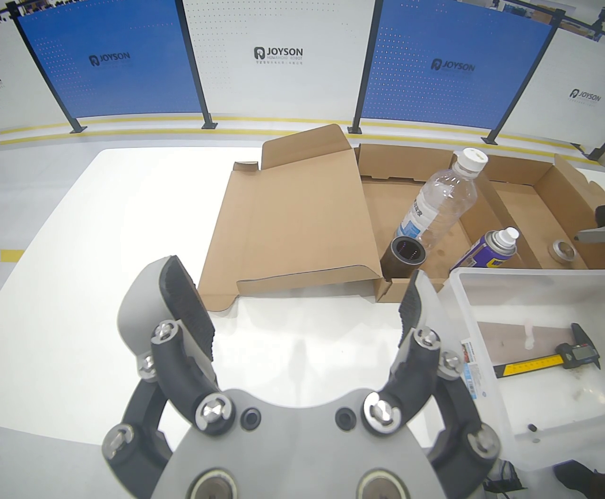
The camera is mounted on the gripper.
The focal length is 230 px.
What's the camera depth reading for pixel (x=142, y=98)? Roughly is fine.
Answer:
2.1 meters.
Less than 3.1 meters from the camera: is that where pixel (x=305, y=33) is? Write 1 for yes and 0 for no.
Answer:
1
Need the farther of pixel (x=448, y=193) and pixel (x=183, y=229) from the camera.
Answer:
Pixel (x=183, y=229).
